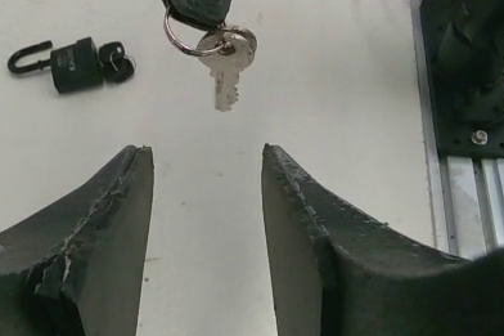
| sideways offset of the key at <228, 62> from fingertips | right 6 mm |
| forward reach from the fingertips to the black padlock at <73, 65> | 278 mm |
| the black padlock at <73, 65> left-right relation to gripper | left |
